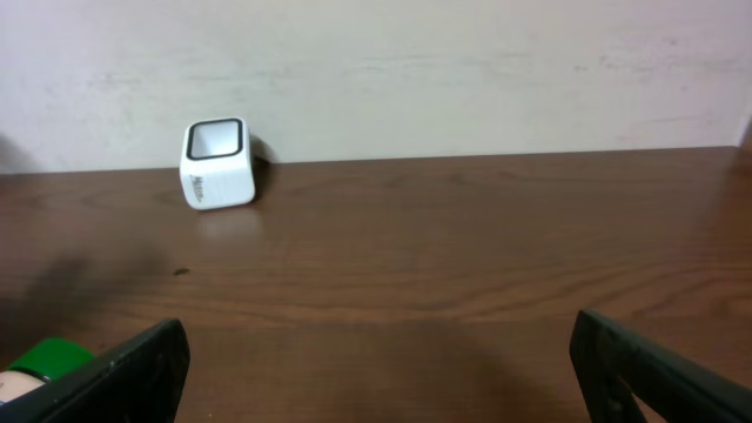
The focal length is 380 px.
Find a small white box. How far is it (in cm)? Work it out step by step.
Position in the image: (215, 160)
Endpoints: (180, 167), (250, 159)
Apparent size = √((250 - 180)² + (167 - 159)²) = 70 px
Actual size ≈ 8.5 cm
Depth = focal length · actual size / apparent size = 380 · 8.5 / 70 = 46.1 cm
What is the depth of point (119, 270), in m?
0.40
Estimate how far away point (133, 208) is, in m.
0.52
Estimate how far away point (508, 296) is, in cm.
33.5
